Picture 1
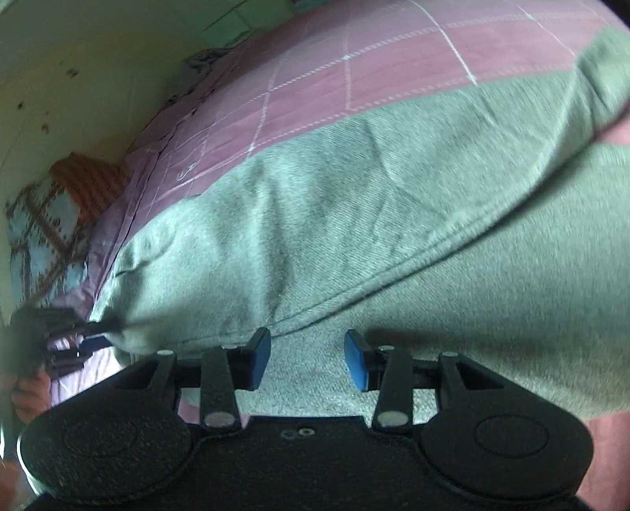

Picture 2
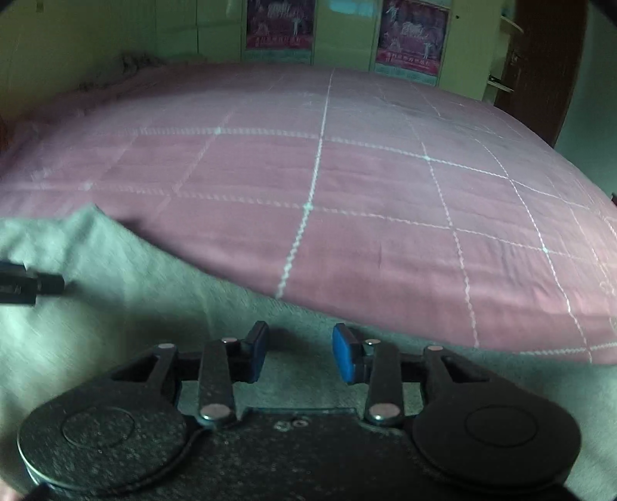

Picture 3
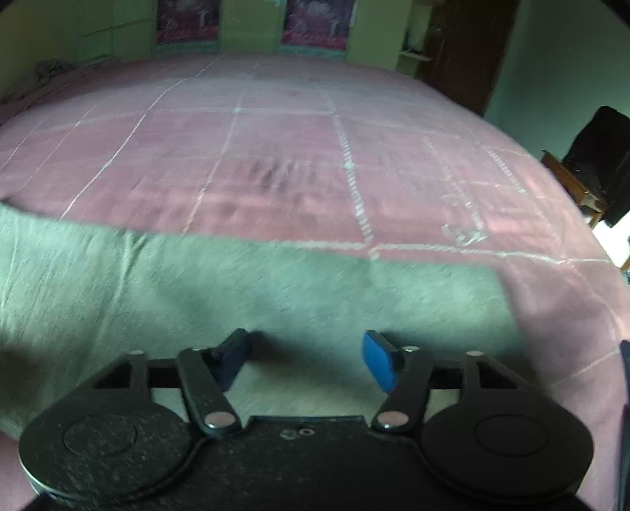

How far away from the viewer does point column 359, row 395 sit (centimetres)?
14.0 cm
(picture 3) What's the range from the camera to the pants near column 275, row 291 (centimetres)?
17.4 cm
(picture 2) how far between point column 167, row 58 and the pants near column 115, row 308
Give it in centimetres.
197.3 cm
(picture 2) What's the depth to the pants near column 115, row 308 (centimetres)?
16.2 cm
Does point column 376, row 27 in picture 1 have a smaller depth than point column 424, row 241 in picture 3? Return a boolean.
false
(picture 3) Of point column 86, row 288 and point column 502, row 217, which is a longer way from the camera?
point column 502, row 217
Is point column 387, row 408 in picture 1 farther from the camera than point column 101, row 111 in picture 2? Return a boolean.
false
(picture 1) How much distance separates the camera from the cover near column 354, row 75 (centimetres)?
36.9 cm
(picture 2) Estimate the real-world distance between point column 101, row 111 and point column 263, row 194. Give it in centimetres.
62.7 cm
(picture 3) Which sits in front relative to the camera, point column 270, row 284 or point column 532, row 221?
point column 270, row 284
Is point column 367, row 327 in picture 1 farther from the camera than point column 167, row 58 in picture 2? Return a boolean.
false
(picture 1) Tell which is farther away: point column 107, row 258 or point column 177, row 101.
point column 177, row 101
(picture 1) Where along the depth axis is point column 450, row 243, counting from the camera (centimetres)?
14.6 cm
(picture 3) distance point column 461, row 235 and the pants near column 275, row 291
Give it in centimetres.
19.3 cm
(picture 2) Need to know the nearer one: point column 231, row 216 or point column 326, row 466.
point column 326, row 466
